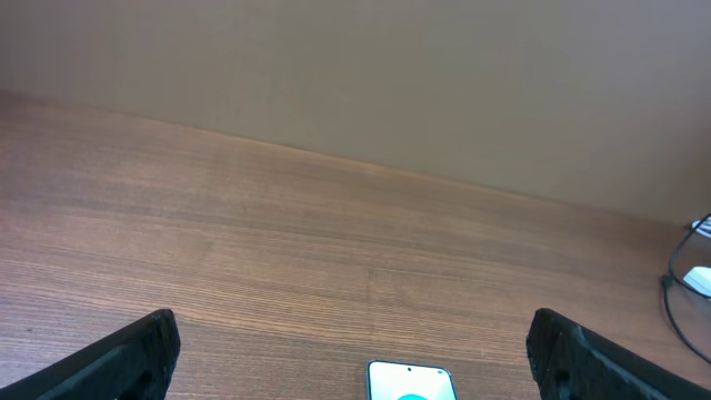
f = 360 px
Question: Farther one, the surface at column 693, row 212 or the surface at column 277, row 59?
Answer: the surface at column 693, row 212

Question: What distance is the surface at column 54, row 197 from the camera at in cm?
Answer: around 36.4 cm

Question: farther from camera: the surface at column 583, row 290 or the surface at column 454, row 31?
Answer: the surface at column 454, row 31

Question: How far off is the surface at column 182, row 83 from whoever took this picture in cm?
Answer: around 55.4 cm

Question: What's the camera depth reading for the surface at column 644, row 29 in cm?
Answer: around 54.3 cm

